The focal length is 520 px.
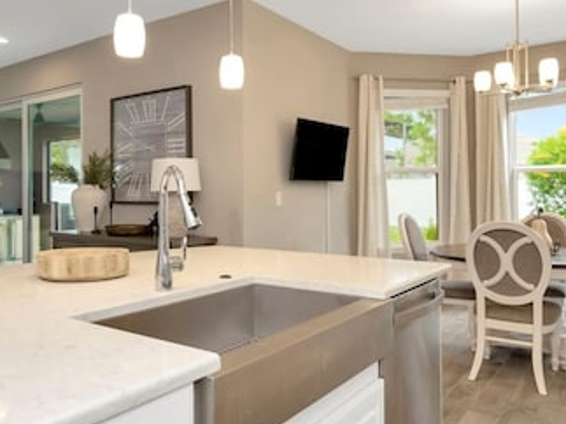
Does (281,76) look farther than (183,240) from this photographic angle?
Yes

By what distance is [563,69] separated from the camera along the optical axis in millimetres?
5134

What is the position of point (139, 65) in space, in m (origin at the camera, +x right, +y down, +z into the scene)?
(-1.20, -1.21, 4.18)

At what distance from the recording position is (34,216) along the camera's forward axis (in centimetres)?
521

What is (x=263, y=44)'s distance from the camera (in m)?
3.85

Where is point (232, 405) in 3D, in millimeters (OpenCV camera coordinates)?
(-96, 354, 940)

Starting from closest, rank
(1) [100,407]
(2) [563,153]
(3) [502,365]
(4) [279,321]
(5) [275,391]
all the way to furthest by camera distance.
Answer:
1. (1) [100,407]
2. (5) [275,391]
3. (4) [279,321]
4. (3) [502,365]
5. (2) [563,153]

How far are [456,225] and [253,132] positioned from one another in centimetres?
263

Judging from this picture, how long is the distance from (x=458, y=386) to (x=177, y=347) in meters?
2.65

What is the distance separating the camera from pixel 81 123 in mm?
4628

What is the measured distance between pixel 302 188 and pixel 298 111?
64 centimetres

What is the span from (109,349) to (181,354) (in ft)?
0.45

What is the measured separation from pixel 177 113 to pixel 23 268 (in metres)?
2.33

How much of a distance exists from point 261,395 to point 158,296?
527mm

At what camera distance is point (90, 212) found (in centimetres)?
402

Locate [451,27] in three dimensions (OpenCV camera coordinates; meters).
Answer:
(1.41, -1.58, 4.62)

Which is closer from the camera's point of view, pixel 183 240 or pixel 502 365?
pixel 183 240

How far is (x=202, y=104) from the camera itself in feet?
12.5

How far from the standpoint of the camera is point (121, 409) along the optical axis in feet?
2.40

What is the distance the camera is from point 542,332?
3.16 meters

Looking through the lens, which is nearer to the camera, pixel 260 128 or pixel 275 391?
pixel 275 391

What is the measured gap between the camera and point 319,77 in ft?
15.4

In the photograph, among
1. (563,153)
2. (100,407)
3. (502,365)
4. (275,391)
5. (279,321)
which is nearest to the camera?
(100,407)
